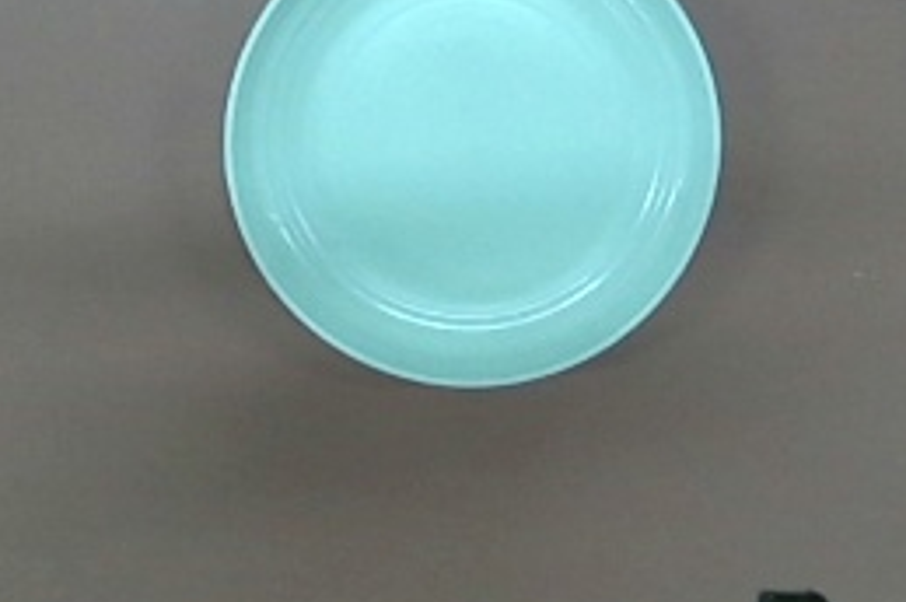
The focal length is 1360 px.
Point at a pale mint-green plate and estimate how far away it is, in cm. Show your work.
Pixel: (477, 113)
Opposite edges: (225, 143), (718, 143)
Size in the image = 718 - 225 = 493 px
Real size ~ 19.6 cm
Distance from the camera = focal length * real size / size in the image = 1360 * 19.6 / 493 = 54.1 cm
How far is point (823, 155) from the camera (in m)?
0.569
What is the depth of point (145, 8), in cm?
55.4
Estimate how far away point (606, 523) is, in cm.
58.9
